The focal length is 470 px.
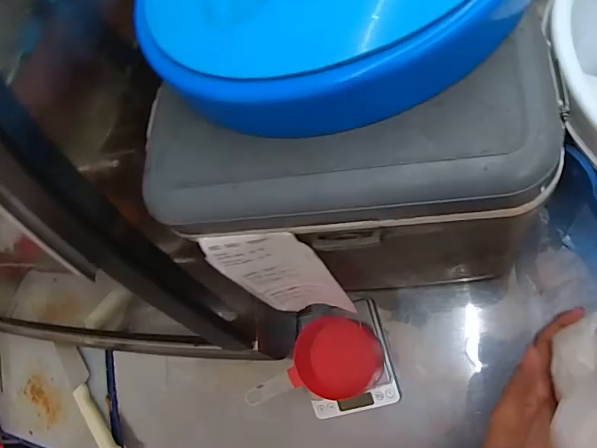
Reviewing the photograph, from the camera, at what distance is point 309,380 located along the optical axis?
1.639 feet

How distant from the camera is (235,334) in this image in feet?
1.418

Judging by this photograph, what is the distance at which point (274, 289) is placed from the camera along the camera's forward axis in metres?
0.353

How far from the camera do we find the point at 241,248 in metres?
0.283

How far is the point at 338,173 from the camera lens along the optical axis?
225 millimetres

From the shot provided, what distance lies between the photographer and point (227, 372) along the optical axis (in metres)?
0.587

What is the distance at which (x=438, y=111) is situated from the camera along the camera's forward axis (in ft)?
0.700

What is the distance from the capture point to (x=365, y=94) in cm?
21.3
